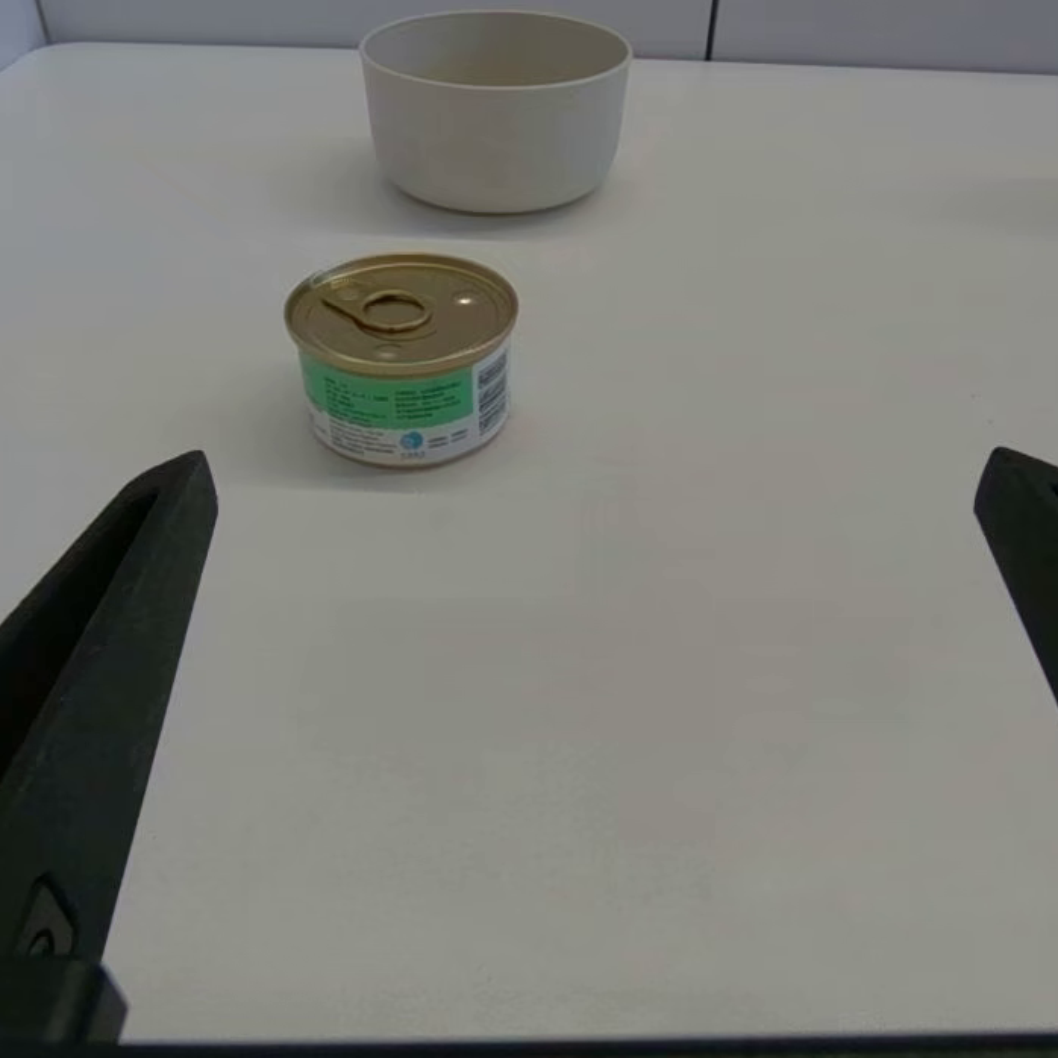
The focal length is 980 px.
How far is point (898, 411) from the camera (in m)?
0.320
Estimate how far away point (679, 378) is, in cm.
33.2
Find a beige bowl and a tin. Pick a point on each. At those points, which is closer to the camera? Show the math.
Beige bowl: at (494, 109), depth ≈ 37.2 cm
Tin: at (402, 358), depth ≈ 27.2 cm
Depths: 27.2 < 37.2
Closer: tin
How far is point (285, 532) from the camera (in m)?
0.269
